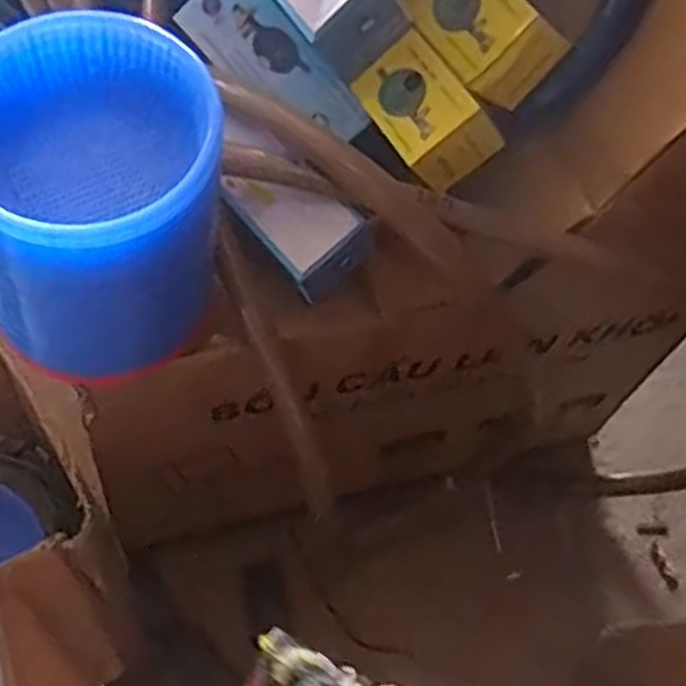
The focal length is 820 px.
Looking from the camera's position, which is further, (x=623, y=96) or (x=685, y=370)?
(x=685, y=370)

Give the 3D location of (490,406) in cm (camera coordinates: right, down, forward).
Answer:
(17.4, 7.6, 101.0)

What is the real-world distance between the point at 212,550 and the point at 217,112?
720mm

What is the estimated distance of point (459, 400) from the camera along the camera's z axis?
0.962 metres

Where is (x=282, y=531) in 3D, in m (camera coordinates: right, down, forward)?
(-0.084, 0.254, 1.106)

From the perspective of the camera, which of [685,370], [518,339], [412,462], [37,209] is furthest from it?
[685,370]

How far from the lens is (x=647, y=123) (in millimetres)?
658

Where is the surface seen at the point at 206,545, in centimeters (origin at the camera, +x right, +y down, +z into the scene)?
(-18.3, 26.9, 108.3)

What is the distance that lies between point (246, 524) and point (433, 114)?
632 millimetres

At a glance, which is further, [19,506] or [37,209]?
[19,506]

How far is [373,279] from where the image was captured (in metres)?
0.729

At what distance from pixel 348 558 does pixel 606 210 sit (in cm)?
62.5

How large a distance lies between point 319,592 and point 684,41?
0.800 m

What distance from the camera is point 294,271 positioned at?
0.649 metres

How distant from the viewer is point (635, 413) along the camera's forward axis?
1325mm

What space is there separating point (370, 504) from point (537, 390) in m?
0.272

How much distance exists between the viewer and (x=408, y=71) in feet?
2.248

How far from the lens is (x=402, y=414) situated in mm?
937

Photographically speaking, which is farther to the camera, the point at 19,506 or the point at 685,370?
the point at 685,370

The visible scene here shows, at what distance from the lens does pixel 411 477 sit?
3.590 ft

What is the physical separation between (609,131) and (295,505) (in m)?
0.629

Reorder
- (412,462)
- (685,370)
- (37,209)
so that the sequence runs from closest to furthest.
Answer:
(37,209) < (412,462) < (685,370)

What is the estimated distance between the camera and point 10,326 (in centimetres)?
59.0
